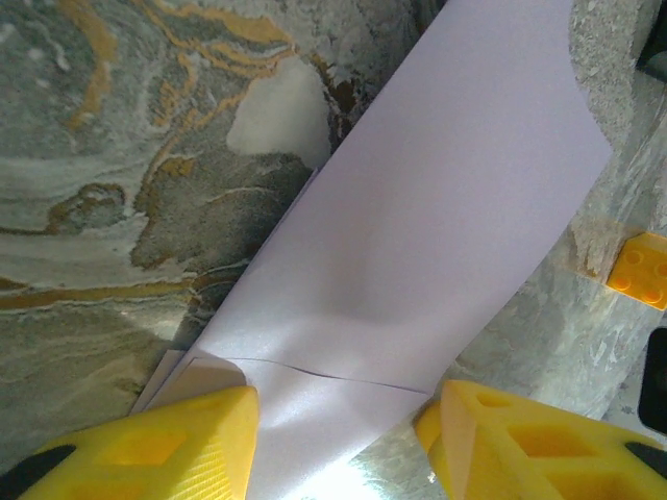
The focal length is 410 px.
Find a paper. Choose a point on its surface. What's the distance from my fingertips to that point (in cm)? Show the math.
Where the fingertips would meet: pixel (344, 404), depth ≈ 9.3 cm
Paper: pixel (438, 208), depth ≈ 10.1 cm
Ahead = object depth - fingertip depth = 10.1 - 9.3 = 0.8 cm
Right of the fingertips ≈ 2.3 cm
Down from the fingertips ≈ -4.5 cm
Straight-line distance = sqrt(ahead^2 + right^2 + down^2) = sqrt(0.8^2 + 2.3^2 + (-4.5)^2) = 5.1 cm
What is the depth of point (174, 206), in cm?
6.4
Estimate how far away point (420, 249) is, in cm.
10.4
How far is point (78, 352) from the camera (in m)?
0.06
